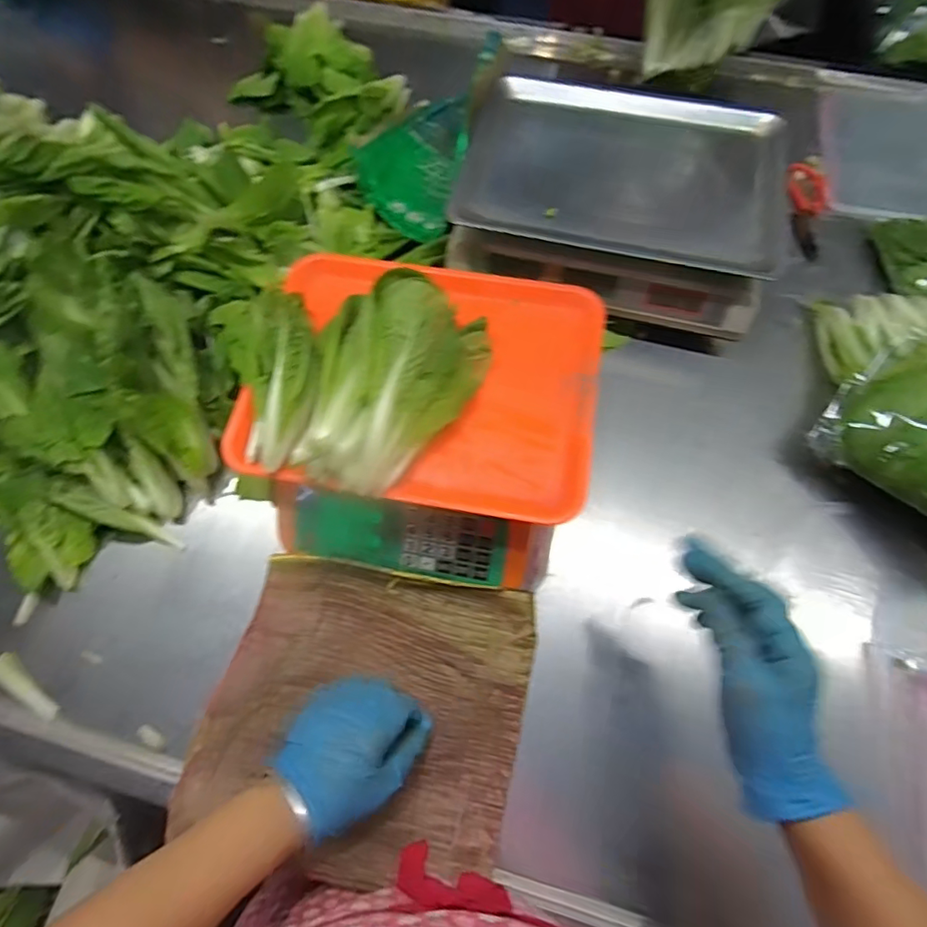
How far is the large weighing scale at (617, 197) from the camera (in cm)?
62.3
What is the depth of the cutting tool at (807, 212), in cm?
68.8
